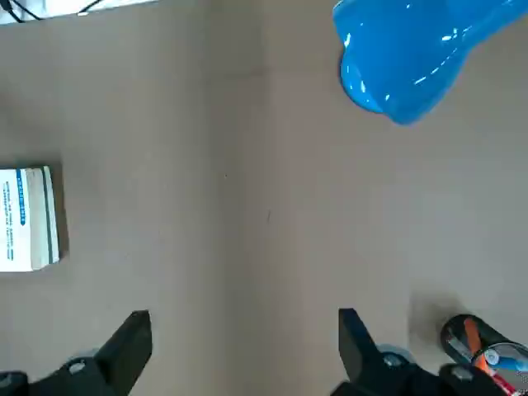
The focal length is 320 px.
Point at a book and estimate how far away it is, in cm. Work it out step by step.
Pixel: (28, 227)
Edges: (29, 168), (29, 271)
Span in pixels = 271 - 168 = 103 px
Actual span ≈ 16.7 cm
Depth = focal length · actual span / span in pixels = 320 · 16.7 / 103 = 51.9 cm
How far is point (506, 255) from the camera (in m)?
0.510
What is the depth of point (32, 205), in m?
0.521
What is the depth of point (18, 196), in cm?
51.4
